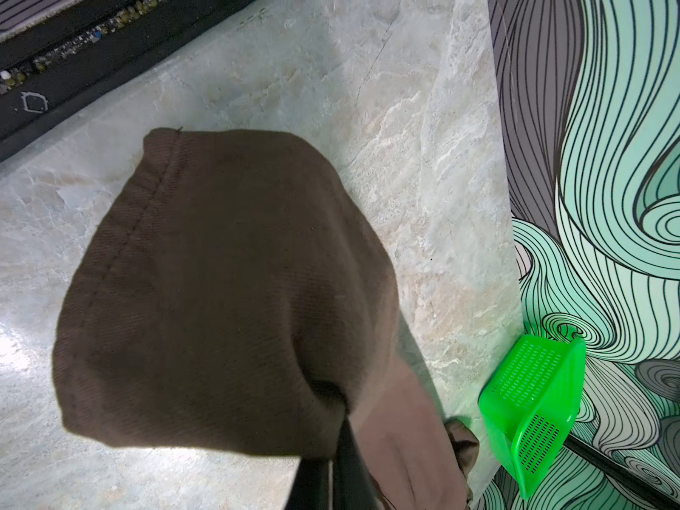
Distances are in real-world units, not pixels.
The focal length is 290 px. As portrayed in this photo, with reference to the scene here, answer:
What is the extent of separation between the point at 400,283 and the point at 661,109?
319 millimetres

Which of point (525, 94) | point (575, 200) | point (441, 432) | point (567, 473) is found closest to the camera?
point (525, 94)

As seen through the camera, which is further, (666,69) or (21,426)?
(666,69)

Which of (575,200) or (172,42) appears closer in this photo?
(172,42)

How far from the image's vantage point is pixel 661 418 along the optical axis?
597 mm

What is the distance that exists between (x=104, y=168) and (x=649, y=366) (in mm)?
833

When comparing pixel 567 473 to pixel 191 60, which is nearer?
pixel 191 60

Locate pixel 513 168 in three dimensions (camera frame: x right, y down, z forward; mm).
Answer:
(274, -127, 472)

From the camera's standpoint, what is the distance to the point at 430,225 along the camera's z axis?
37.5 cm

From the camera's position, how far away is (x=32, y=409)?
176 millimetres

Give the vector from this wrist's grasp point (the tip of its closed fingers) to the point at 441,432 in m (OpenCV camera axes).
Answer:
(0.172, 0.221, 0.381)

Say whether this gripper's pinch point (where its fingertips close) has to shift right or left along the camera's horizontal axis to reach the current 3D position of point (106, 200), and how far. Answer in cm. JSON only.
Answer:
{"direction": "left", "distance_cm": 14.2}

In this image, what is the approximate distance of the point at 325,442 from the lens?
75 mm

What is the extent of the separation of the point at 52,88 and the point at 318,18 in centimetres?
19.1

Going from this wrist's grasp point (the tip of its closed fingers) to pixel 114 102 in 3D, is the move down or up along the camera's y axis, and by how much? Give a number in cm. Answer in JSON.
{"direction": "up", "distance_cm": 13.9}

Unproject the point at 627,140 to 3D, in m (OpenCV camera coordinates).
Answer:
(0.336, -0.126, 0.358)

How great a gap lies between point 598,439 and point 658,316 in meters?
0.537

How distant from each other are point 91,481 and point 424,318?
0.388m

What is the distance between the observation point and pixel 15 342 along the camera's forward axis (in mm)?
164

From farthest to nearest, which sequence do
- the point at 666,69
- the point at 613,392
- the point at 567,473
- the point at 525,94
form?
the point at 567,473 > the point at 613,392 > the point at 525,94 > the point at 666,69

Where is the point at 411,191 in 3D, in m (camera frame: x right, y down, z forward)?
(0.081, -0.067, 0.338)

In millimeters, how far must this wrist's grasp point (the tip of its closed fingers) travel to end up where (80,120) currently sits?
204

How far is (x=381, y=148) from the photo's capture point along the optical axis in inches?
11.68

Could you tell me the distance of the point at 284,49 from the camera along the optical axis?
218 millimetres

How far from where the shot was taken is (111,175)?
0.173 m

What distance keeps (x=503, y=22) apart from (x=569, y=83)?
10.3cm

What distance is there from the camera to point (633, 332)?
52.0 cm
